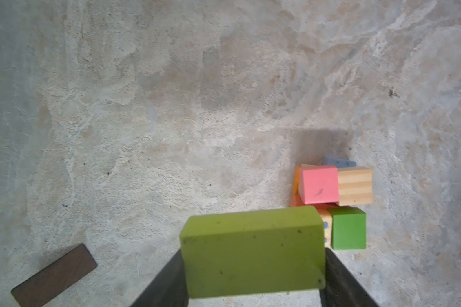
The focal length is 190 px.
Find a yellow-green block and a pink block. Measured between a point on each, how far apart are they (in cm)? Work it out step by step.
Yellow-green block: at (257, 252), depth ≈ 8.2 cm
Pink block: at (319, 190), depth ≈ 17.2 cm
Difference in the image plane ≈ 5.7 cm
Depth difference = 17.2 − 8.2 = 9.0 cm
Distance = √(difference in the image plane² + depth difference²) = √(5.7² + 9.0²) = 10.7 cm
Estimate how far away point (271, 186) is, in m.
0.215
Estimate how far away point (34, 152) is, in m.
0.208
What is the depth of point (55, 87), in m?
0.204
